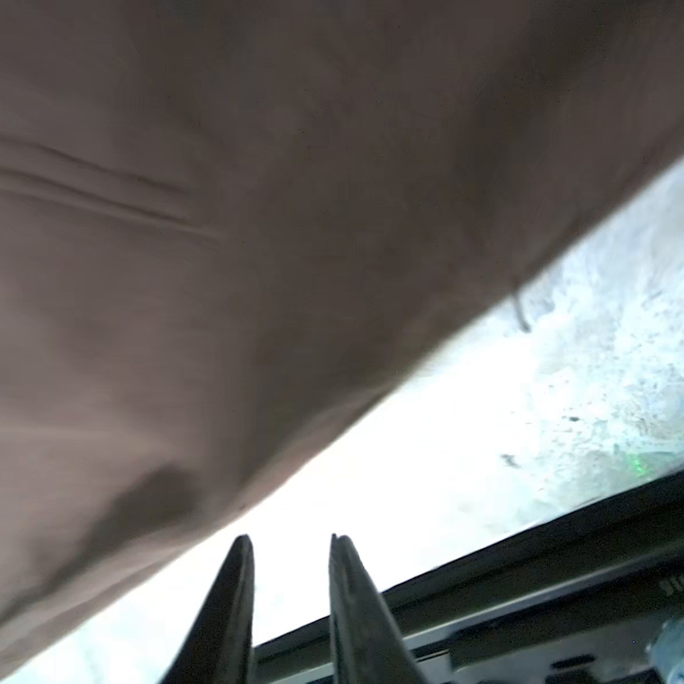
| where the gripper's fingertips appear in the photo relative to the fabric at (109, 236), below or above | Below |
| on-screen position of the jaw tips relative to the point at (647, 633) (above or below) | Above |
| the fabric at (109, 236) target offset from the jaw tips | Left by 4.4 centimeters, up by 6.5 centimeters, forward by 3.7 centimeters |
